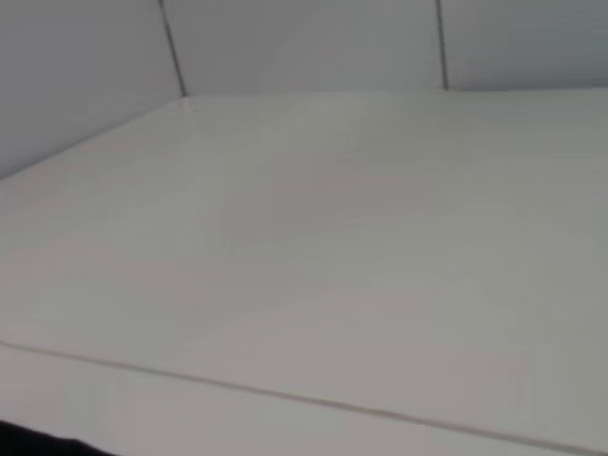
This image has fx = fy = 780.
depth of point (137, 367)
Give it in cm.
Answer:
46.8 cm
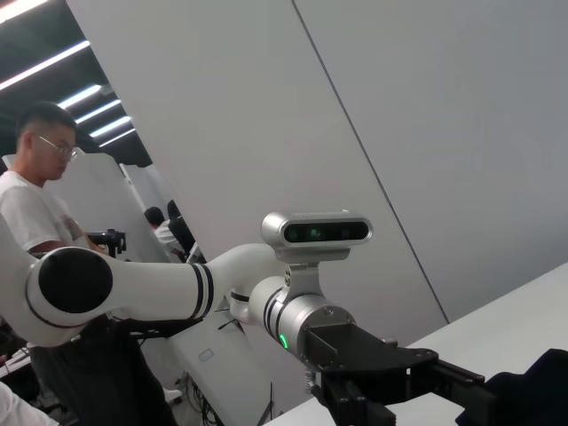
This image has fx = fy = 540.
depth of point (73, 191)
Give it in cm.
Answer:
317.8 cm
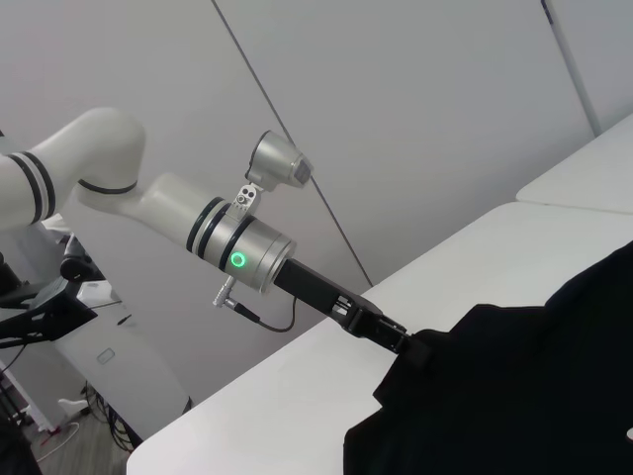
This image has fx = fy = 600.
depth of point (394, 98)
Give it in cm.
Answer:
84.5 cm
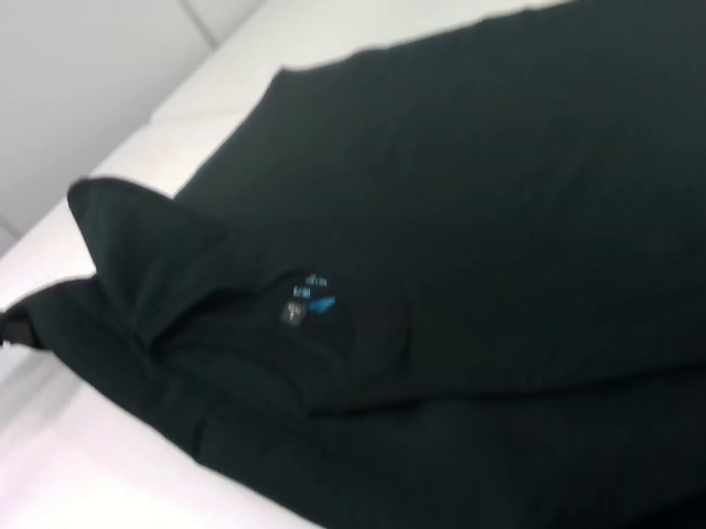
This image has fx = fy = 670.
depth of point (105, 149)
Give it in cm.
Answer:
95.3 cm
